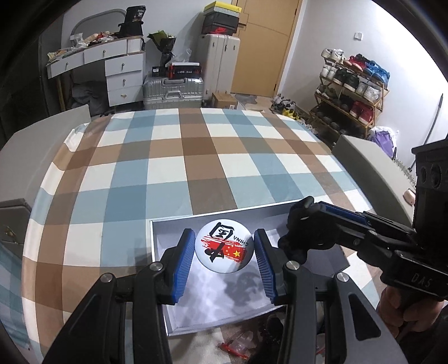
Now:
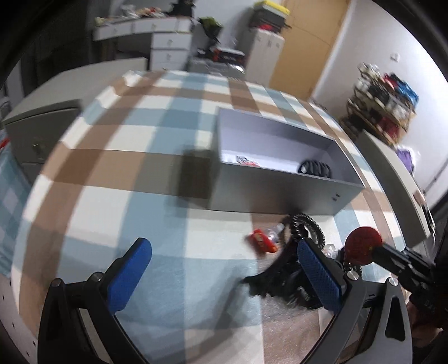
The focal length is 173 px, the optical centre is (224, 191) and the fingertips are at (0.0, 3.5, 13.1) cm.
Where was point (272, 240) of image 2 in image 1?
[240, 351]
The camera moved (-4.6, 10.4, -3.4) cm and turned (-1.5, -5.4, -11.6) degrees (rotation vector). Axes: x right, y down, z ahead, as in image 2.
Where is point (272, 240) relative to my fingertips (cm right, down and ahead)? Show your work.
In image 1: (240, 351)
Lens distortion: too large to triangulate
Estimated depth: about 14.7 cm
Right of the camera: about 4.3 cm
Down from the camera: about 4.4 cm
From the fingertips = (right, down, depth) - fingertips = (4.3, 4.4, 14.7) - (0.0, 3.5, 13.1) = (4.3, 0.9, 1.6) cm
Would closing now pinch that exact spot? maybe
